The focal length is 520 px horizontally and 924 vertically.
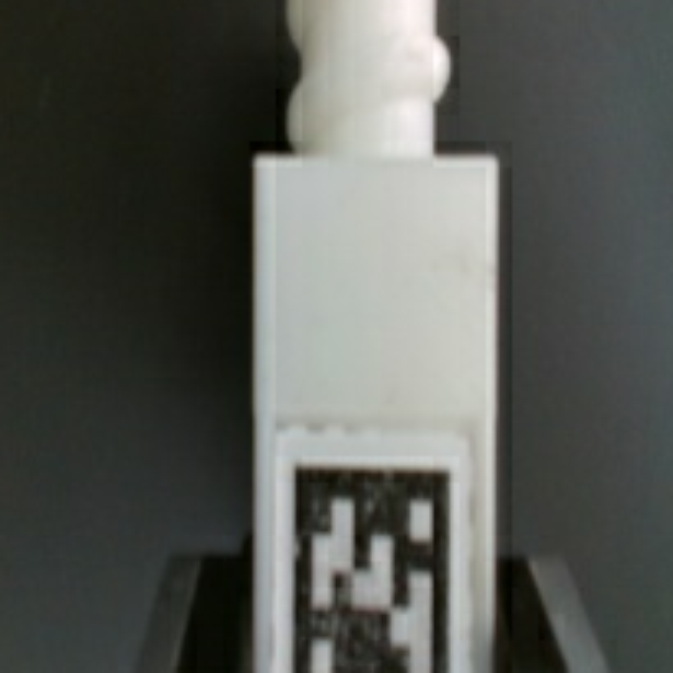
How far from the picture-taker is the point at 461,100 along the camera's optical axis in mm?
109

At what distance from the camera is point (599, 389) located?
12.2 cm

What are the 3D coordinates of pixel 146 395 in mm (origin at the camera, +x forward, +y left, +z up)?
(105, 38, -7)

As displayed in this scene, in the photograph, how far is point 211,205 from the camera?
103 millimetres

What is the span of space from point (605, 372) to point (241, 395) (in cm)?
8.4

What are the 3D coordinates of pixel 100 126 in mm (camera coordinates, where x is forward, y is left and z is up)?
(98, 45, 23)

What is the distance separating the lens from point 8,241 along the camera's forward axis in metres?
0.098

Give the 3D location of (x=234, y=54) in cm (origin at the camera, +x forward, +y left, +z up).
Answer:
(10.1, 2.0, 3.1)

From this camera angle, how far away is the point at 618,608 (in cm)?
13.0

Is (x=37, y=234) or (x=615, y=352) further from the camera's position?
(x=615, y=352)

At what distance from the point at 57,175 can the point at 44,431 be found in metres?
0.028

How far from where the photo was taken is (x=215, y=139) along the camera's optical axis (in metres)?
0.102

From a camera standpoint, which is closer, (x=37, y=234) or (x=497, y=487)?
(x=37, y=234)

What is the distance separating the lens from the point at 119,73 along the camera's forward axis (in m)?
0.098

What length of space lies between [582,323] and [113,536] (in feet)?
0.348

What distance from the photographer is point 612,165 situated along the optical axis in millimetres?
117

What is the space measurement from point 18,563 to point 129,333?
0.034m

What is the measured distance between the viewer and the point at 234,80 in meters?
0.102

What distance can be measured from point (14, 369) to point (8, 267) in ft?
0.036
